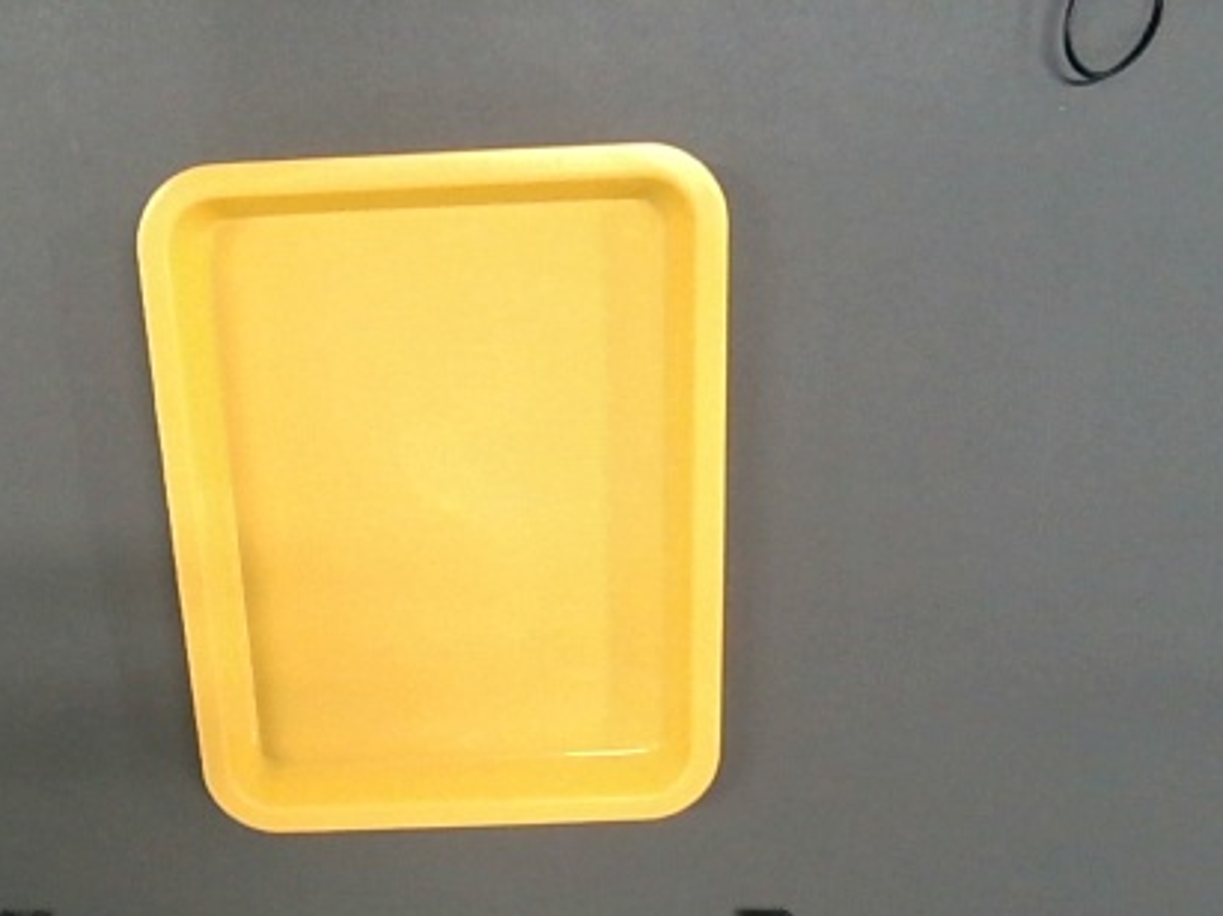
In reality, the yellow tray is 10.4 in wide.
